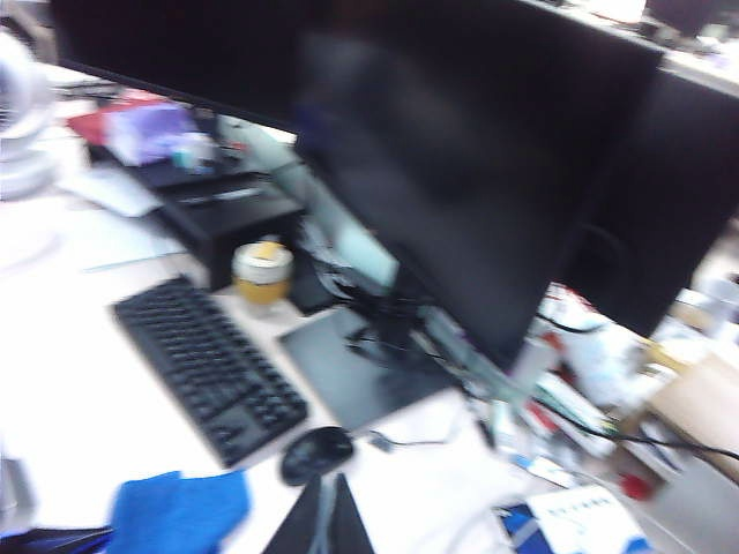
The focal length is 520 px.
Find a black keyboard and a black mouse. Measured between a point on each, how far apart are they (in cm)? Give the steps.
Black keyboard: pixel (239, 401), depth ~ 73.6 cm
Black mouse: pixel (321, 449), depth ~ 69.3 cm
Difference in the image plane ~ 13.1 cm
Depth difference = 73.6 - 69.3 = 4.3 cm
Total distance = sqrt(difference in the image plane**2 + depth difference**2) = sqrt(13.1**2 + 4.3**2) = 13.8 cm
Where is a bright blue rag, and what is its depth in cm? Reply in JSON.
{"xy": [165, 514], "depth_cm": 61.5}
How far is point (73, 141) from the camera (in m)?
1.276
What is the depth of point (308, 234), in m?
1.096
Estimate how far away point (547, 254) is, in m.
0.466
